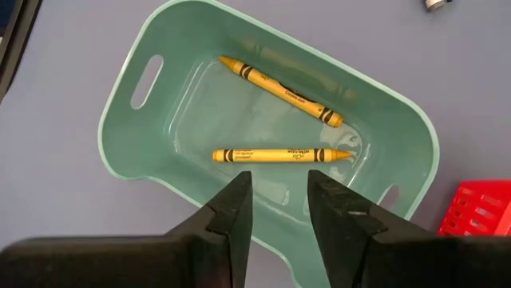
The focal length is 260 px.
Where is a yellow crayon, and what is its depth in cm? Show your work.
Pixel: (316, 109)
Edge pixels: (220, 56), (340, 123)
Apparent span = √((340 − 220)² + (123 − 56)²) = 137 px
Real span ≈ 9.3 cm
Distance = focal length × real span / apparent span = 260 × 9.3 / 137 = 17.6 cm
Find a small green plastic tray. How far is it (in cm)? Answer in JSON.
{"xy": [206, 112], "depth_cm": 18.9}
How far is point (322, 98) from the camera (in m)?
0.171
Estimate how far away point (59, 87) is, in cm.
21.0
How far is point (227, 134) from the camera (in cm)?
18.7
